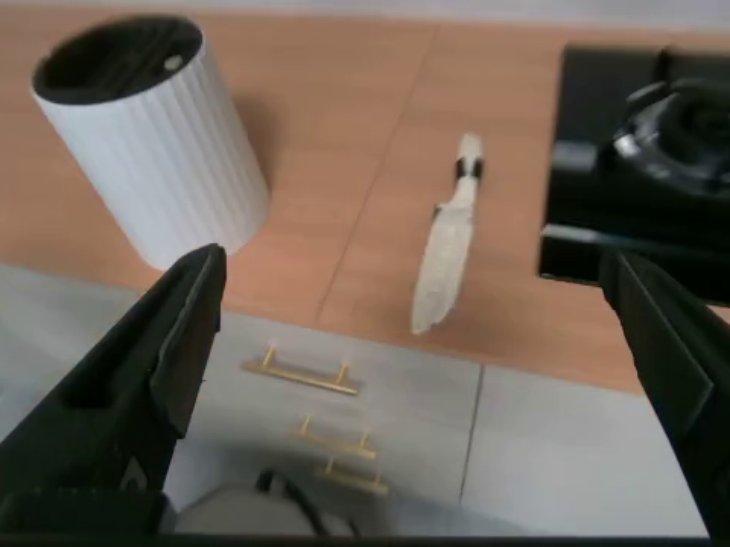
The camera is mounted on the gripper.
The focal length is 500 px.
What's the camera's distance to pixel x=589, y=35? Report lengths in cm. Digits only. 68.4
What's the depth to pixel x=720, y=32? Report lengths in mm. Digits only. 684
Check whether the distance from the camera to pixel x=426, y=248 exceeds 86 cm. no
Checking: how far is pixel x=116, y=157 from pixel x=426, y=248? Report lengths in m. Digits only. 0.287
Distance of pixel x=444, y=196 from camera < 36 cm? no
